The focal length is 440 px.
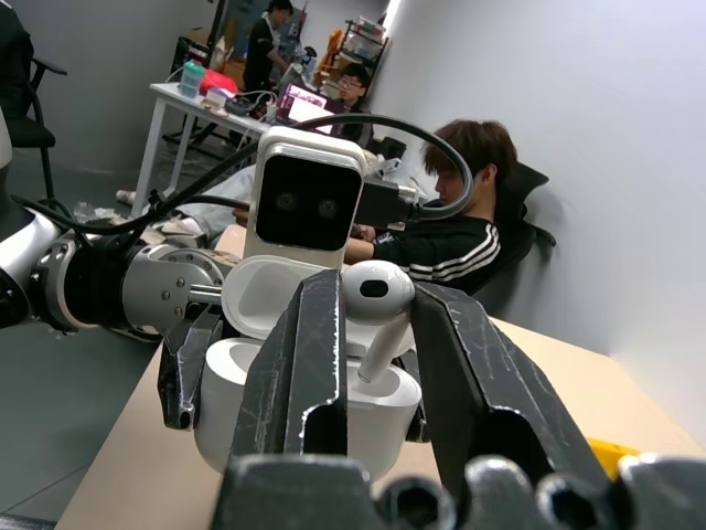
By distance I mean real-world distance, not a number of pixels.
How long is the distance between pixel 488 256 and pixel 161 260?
0.918 metres

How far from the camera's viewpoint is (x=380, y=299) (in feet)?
0.321

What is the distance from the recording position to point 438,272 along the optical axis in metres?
1.040

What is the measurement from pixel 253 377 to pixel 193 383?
6.1 centimetres

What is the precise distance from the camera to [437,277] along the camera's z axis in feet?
3.414

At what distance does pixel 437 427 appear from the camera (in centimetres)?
7.5

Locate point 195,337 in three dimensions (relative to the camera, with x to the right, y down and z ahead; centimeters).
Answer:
(-4.8, 2.3, 13.7)

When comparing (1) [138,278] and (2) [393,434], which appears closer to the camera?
(2) [393,434]

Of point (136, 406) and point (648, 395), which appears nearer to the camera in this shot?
point (136, 406)

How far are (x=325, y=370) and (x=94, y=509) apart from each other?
257mm

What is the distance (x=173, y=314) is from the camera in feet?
0.855

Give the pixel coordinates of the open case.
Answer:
(237, 410)

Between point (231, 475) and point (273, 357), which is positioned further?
point (273, 357)

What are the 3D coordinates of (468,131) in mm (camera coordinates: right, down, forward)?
(292, -321, 1047)

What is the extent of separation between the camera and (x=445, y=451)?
0.234ft

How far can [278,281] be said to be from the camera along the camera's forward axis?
0.545ft

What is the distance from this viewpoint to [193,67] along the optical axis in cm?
162.4

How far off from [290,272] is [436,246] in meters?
0.912

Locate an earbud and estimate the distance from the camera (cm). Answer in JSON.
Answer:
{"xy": [375, 292], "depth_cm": 9.8}
